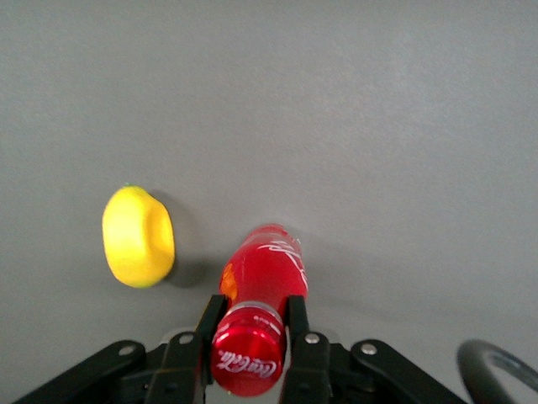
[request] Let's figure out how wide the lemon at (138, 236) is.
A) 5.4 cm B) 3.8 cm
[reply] A
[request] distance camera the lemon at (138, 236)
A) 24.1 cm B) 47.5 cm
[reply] A
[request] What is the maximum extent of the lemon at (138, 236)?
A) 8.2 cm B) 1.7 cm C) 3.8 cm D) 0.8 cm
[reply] A
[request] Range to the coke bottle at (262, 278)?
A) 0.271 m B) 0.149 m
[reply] B
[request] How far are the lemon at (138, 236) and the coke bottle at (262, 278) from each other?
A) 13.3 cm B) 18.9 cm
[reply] A
